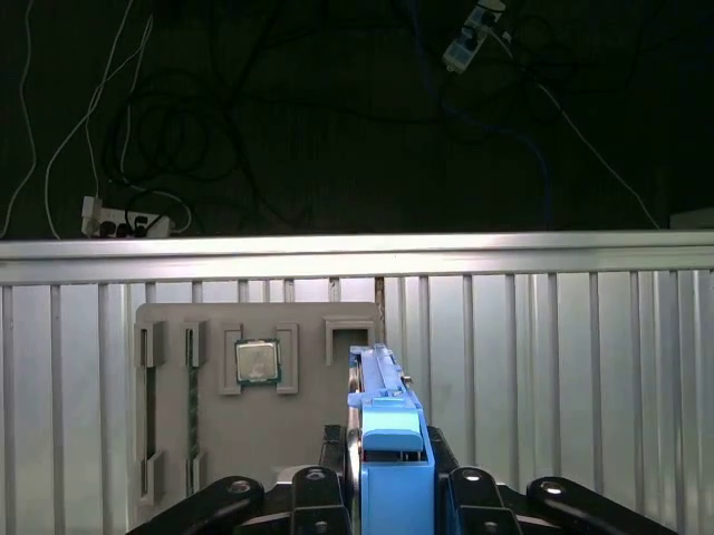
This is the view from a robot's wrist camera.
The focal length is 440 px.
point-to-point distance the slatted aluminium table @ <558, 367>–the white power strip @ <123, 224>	113.1cm.
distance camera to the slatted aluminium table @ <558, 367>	40.4cm.
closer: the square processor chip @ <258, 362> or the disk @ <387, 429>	The disk.
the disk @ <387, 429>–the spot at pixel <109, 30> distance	145.9cm.
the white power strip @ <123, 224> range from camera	116.5cm.
